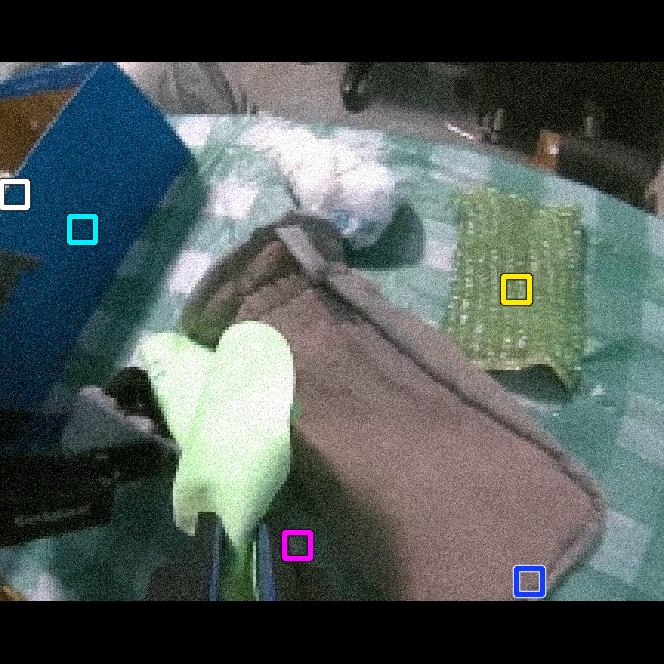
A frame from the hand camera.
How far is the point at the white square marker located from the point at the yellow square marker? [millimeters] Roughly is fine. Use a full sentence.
A straight line from the point at the white square marker to the point at the yellow square marker would be 268 mm long.
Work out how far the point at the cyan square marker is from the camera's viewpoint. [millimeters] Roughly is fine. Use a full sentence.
The point at the cyan square marker lies at roughly 260 mm from the camera.
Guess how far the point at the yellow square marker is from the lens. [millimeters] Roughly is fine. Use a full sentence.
The point at the yellow square marker lies at roughly 217 mm from the camera.
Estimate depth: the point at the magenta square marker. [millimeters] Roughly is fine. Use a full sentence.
The range from the camera to the point at the magenta square marker is 207 mm.
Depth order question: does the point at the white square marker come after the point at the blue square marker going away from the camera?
Yes
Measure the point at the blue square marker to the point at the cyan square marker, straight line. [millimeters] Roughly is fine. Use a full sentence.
The distance from the point at the blue square marker to the point at the cyan square marker is 313 mm.
